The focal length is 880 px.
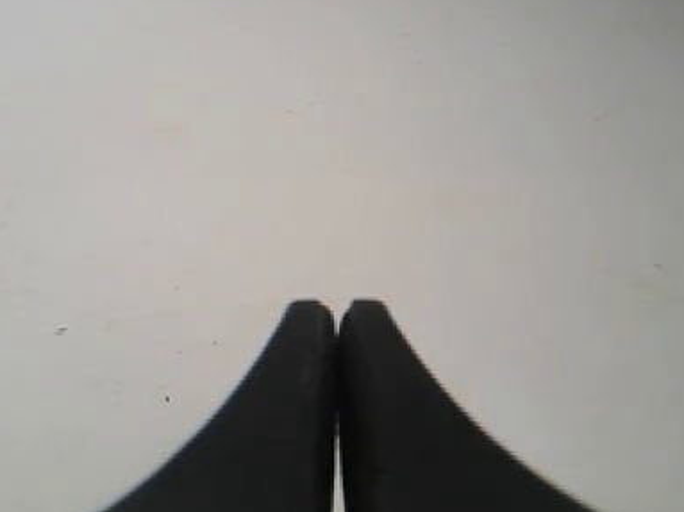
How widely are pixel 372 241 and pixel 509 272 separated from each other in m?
0.06

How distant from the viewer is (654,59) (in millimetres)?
545

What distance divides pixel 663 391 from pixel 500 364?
6.1 cm

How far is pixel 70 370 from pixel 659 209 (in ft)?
0.92

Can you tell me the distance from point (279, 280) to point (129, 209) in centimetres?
9.2

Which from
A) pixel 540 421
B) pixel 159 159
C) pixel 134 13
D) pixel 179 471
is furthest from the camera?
pixel 134 13

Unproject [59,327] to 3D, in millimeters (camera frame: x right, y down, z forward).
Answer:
(-118, 29, 370)

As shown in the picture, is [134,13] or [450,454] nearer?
[450,454]

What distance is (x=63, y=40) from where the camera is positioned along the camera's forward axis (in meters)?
0.57

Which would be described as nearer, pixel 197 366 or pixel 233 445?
pixel 233 445

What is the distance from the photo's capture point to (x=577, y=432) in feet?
1.09

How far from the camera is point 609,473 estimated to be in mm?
320

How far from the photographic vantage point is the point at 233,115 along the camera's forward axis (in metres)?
0.50

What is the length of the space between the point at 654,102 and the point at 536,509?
1.571 ft

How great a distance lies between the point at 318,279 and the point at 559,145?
16.6cm

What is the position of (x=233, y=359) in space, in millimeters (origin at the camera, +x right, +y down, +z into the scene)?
(-44, 41, 358)

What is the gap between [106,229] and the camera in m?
0.42

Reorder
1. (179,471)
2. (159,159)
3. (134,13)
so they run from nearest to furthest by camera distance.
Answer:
(179,471), (159,159), (134,13)

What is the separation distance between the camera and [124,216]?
42.7cm

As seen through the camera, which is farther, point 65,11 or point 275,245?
point 65,11

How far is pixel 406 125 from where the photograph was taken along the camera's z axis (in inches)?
19.22

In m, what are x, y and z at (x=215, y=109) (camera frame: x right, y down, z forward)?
(-0.073, -0.084, 0.501)

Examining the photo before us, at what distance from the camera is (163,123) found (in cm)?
49.0
